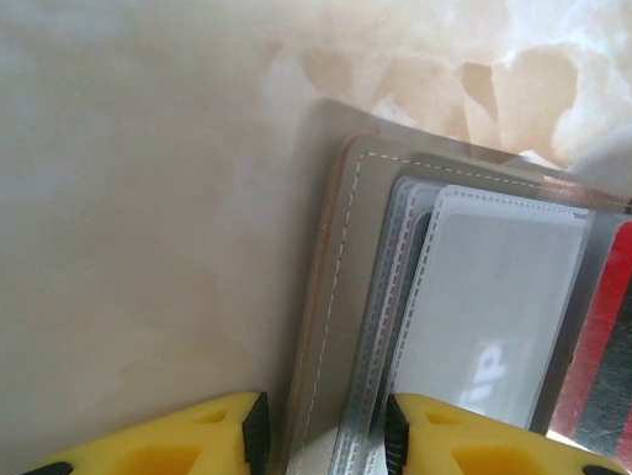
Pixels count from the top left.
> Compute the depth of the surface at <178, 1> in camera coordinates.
About 6.8cm.
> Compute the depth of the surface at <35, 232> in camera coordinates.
About 6.6cm.
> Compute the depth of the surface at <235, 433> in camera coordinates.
About 7.3cm.
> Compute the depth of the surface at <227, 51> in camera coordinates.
About 7.3cm.
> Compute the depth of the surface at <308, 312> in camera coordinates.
About 8.9cm.
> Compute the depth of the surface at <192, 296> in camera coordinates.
About 8.1cm.
